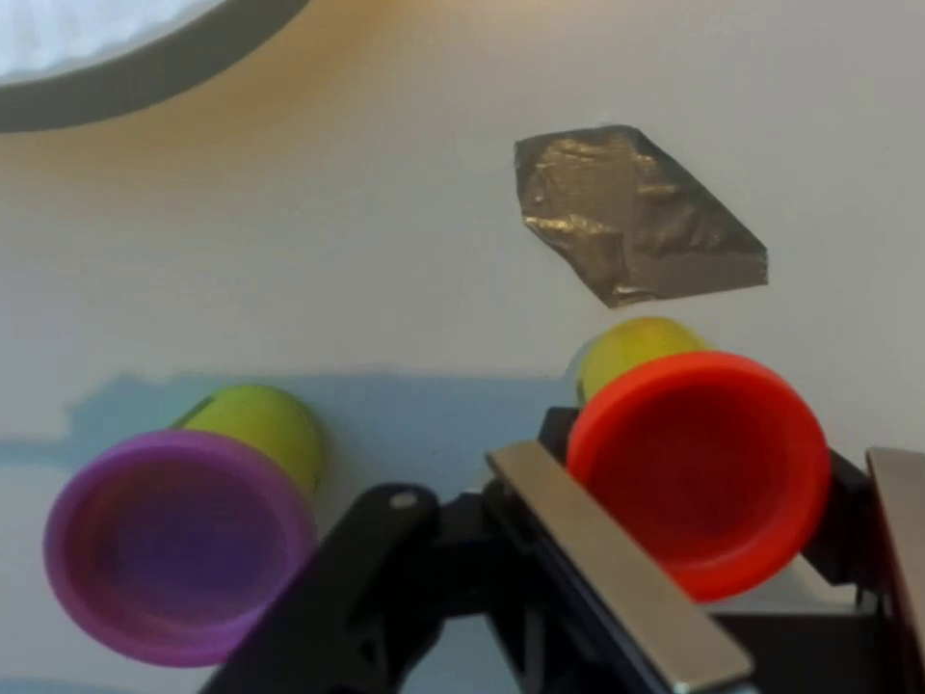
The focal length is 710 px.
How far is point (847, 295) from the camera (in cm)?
19.5
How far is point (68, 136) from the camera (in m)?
0.166
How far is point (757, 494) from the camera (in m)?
0.135
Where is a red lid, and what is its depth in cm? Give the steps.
Location: (704, 472)
Edge pixels: (626, 374), (798, 552)
Span in pixels = sqrt((798 - 626)**2 + (552 - 374)**2) = 248 px
True span ~ 4.6 cm
Distance = focal length * true span / span in pixels = 710 * 4.6 / 248 = 13.2 cm
